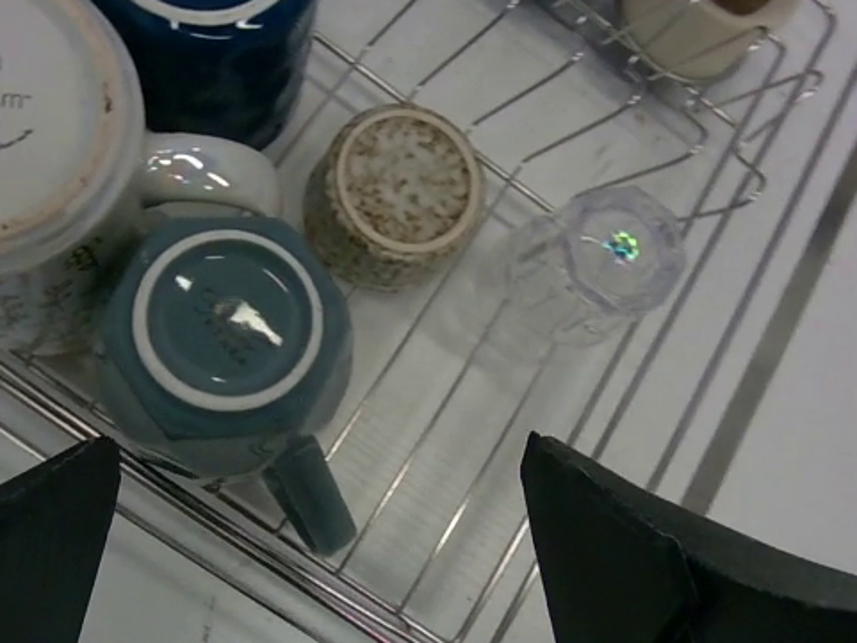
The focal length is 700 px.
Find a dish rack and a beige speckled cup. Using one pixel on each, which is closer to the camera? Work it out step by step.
Dish rack: pixel (433, 604), depth ≈ 31.2 cm
Beige speckled cup: pixel (394, 195), depth ≈ 26.9 cm
Depths: 26.9 < 31.2
Closer: beige speckled cup
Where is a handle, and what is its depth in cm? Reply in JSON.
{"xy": [298, 480], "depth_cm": 21.5}
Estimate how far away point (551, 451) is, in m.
0.13
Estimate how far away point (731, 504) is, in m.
0.35
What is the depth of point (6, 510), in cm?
10.9
